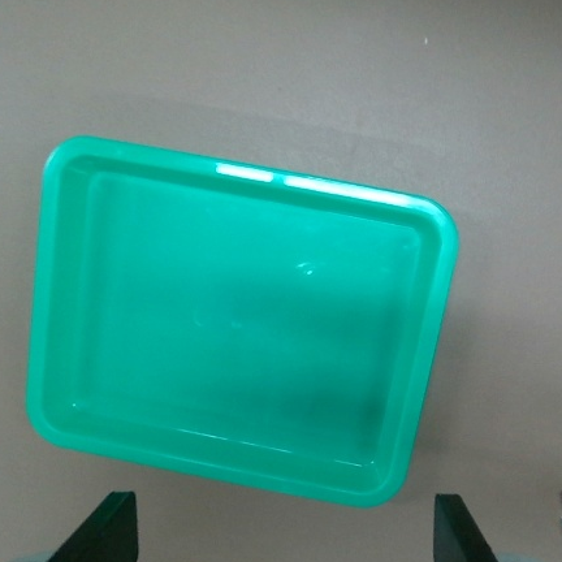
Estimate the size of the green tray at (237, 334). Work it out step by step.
True size ≈ 33.0 cm
Edge pixels: (34, 285), (433, 359)
Apparent size = √((433 − 34)² + (359 − 285)²) = 406 px
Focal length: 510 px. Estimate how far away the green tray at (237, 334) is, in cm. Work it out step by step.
Depth = focal length × true size ÷ apparent size = 510 × 33.0 ÷ 406 = 41.5 cm
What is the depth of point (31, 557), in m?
0.49
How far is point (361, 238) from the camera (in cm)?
42.0
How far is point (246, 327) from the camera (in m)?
0.44
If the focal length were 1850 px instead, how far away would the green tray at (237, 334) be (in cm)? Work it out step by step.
Depth = focal length × true size ÷ apparent size = 1850 × 33.0 ÷ 406 = 150.4 cm
